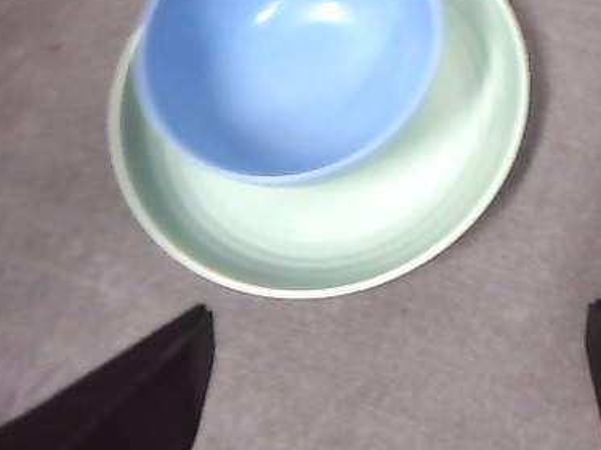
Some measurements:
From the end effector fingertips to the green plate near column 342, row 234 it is 0.224 metres.
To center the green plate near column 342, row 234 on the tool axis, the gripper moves 0.028 metres to the left and 0.089 metres down.
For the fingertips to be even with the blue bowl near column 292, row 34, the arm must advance 0.281 metres.
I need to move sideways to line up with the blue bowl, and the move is 0.058 metres to the left.
